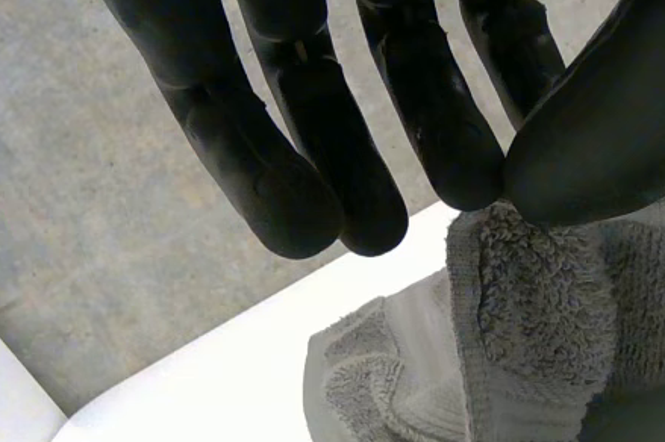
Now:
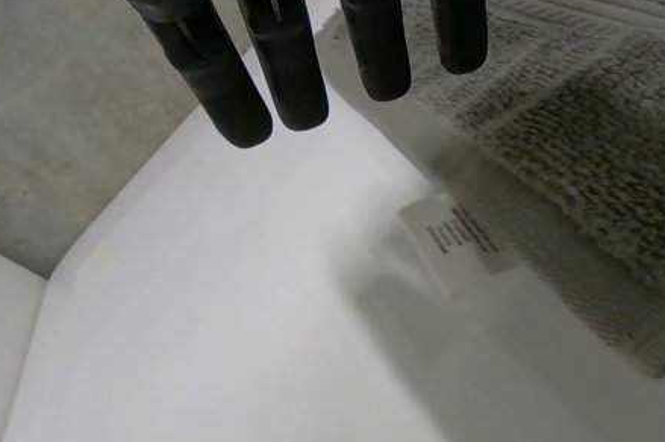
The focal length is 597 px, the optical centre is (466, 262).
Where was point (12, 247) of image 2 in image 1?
[54, 379]
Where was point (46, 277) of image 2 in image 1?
[67, 415]
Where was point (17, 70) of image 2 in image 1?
[129, 236]
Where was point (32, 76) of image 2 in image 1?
[138, 243]
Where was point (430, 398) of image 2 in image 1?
out of view
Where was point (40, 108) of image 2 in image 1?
[132, 269]
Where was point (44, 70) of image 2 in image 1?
[150, 241]
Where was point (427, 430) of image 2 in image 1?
out of view
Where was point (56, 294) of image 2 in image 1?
out of view
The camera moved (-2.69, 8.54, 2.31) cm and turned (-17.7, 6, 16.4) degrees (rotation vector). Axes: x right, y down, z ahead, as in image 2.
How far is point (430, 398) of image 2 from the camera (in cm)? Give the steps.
In image 1: out of view, so can't triangulate
Depth ≈ 15.8 cm
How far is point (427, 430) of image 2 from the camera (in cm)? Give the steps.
In image 1: out of view, so can't triangulate
Depth ≈ 15.2 cm
